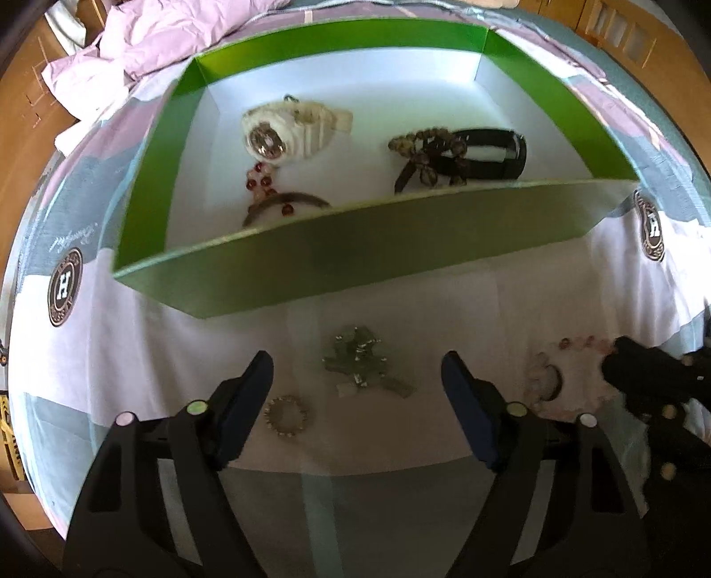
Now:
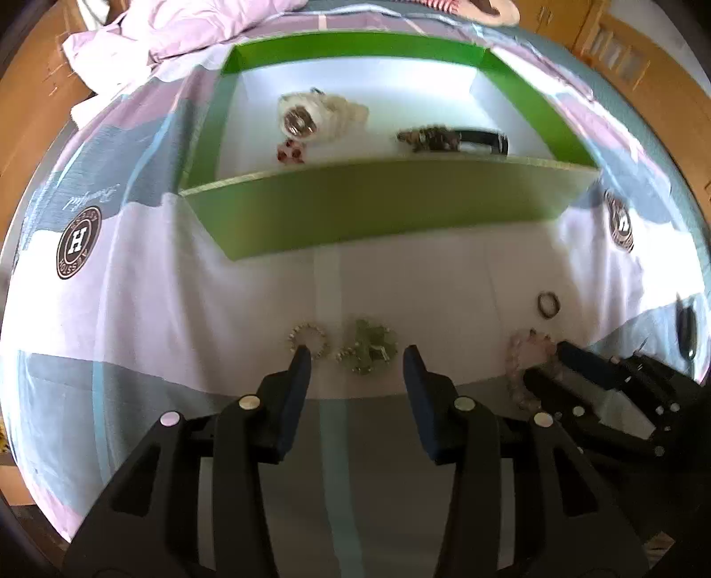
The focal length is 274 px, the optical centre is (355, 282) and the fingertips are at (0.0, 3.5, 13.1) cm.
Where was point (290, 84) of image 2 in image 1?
[264, 92]
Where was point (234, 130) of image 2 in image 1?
[199, 155]
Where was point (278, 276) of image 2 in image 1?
[251, 339]
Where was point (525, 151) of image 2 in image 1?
[547, 155]
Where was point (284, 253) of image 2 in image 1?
[261, 309]
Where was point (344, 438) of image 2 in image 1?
[331, 509]
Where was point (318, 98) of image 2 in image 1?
[291, 107]
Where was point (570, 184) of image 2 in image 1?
[602, 197]
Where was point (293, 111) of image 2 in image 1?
[258, 129]
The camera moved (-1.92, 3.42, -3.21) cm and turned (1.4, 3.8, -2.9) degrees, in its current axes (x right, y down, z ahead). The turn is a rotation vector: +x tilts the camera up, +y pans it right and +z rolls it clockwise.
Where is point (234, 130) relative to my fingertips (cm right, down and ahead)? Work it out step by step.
Same point in image 1: (199, 155)
Lens distortion: too large to triangulate
Depth ≈ 18.6 cm
Right of the camera ≈ -10.0 cm
Down from the camera ≈ -12.7 cm
From the fingertips = (right, down, depth) - fingertips = (-10.0, -12.7, 18.6) - (0.0, 3.5, 13.1) = (-10.0, -16.2, 5.5) cm
Would closing now pinch that exact spot? no
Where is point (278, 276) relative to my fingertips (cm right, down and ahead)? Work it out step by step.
Same point in image 1: (251, 339)
Lens distortion: small
Without the rotation = (251, 339) rotated by (-1.4, -3.8, 2.9) degrees = (226, 342)
Shift in y = 342 - 276 = 66 px
Pixels from centre = 342 - 282 = 60 px
Depth = (focal length × move down - pixels from centre × move ahead) / shift = (274 × 3.42 - 60 × (-3.21)) / 66 = (937.08 - (-192.6)) / 66 = 1129.68 / 66 = 17.1 cm
Right of the camera = (x - centre x) × depth / focal length = (278 - 355) × 17.1 / 274 = -4.8 cm
Down from the camera = (y - centre y) × depth / focal length = (276 - 282) × 17.1 / 274 = -0.4 cm
From the fingertips = (right, down, depth) - fingertips = (-4.8, -0.4, 17.1) - (0.0, 3.5, 13.1) = (-4.8, -3.9, 4.0) cm
Would closing now pinch that exact spot? no
